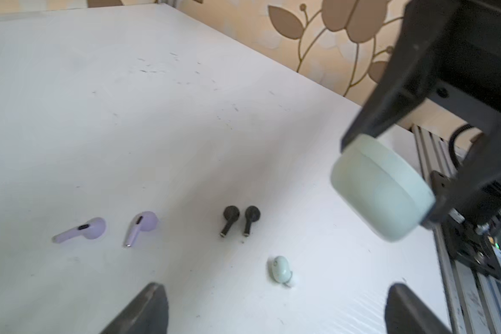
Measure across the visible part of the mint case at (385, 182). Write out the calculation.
True size ≈ 2.6 cm
Edges: (356, 212), (406, 162)
Size in the image = √((406 - 356)² + (212 - 162)²) = 71 px
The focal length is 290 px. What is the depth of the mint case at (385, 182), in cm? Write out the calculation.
Depth = focal length × true size / size in the image = 290 × 2.6 / 71 = 10.6 cm
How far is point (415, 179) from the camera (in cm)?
10.3
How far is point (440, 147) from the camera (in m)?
0.65
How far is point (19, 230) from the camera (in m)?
0.21
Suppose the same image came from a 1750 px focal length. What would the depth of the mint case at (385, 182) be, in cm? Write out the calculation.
Depth = focal length × true size / size in the image = 1750 × 2.6 / 71 = 64.1 cm
